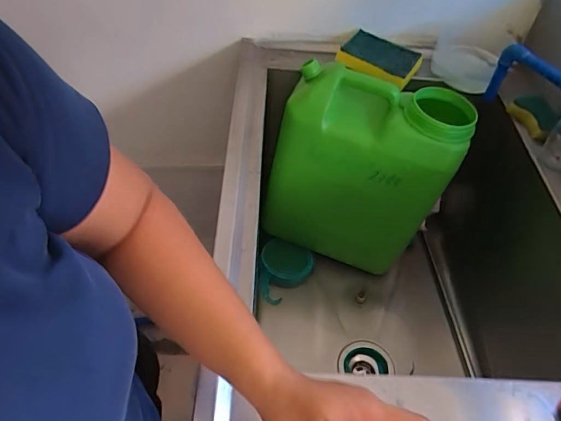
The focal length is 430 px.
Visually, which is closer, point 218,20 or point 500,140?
point 218,20

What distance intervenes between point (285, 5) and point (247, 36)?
179mm

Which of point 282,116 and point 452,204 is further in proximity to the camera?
point 452,204

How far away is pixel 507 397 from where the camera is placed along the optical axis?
1.546ft

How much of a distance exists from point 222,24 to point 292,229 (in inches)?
17.41

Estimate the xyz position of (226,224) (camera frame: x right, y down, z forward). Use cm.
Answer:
(-7.5, 2.0, 59.4)

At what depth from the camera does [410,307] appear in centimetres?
107.2

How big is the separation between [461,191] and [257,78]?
2.137ft

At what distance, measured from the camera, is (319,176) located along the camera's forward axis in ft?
2.706

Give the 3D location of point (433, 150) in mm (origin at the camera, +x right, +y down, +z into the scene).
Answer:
(254, -100, 719)

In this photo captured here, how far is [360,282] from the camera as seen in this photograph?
38.60 inches

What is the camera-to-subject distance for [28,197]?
0.219m

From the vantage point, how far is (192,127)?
107.8cm

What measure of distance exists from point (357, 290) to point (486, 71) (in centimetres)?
51.8

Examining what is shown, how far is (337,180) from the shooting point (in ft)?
2.664

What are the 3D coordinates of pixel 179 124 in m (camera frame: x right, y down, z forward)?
(-0.256, -0.217, 1.096)

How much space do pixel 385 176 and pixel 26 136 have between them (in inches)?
24.87

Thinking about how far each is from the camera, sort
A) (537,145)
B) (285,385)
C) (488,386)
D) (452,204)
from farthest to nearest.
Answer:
(452,204), (537,145), (488,386), (285,385)

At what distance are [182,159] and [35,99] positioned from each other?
0.941m

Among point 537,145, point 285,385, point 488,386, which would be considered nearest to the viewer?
point 285,385

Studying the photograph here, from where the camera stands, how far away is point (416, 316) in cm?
106.2

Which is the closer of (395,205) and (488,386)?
(488,386)

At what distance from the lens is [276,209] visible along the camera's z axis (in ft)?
3.093
